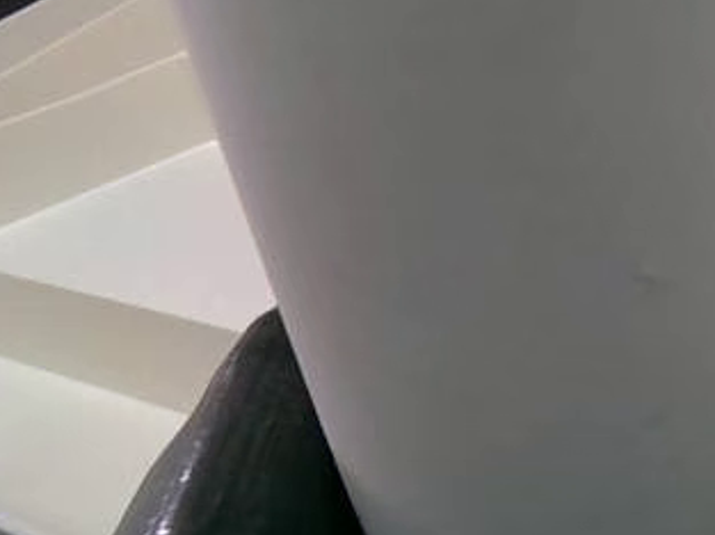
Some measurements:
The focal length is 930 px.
**Where along the depth axis is pixel (396, 366), counting from the camera? Use a full sentence.**
The distance from the camera to pixel (396, 366) is 5.7 cm.

**From where this photo was taken, how far away is pixel (695, 241)? Use a full sentence.**
Looking through the camera, pixel (695, 241) is about 5.2 cm away.

**What depth would a depth sensor at the camera report for pixel (624, 433)? Use a full sentence.**
The scene depth at pixel (624, 433) is 5.5 cm.

**What's the 3D distance pixel (695, 241) to pixel (355, 172)? Use a full sentence.**
Between pixel (695, 241) and pixel (355, 172), the distance is 2.0 cm.

**Pixel (298, 508) is how far from the camera? Use a full sentence.**
The camera sees pixel (298, 508) at a depth of 6.2 cm.

**Need depth of pixel (357, 529) from the camera. Use a full sentence.**
Along the camera's viewing axis, pixel (357, 529) is 6.8 cm out.

